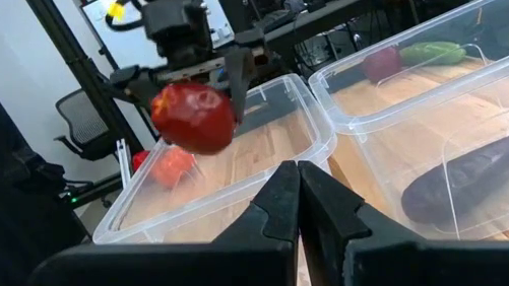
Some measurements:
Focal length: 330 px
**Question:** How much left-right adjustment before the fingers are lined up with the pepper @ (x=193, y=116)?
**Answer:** Something like 3.4 in to the left.

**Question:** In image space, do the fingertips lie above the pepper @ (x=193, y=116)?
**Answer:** Nope.

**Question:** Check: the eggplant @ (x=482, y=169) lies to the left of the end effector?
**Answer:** Nope

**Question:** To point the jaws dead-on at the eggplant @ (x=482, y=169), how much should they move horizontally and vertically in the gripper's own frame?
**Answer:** The gripper should go 5.5 in to the right and 2.4 in down.

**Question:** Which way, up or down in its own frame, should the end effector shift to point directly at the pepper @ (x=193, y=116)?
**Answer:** To aim directly at the pepper @ (x=193, y=116), the end effector must shift, in its own frame, down.

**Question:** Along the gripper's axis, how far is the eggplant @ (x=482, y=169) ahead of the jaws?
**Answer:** 4.4 in from the fingertips.

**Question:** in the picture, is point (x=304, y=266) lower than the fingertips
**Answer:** Yep.

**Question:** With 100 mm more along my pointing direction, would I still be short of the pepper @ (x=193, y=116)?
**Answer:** Yep

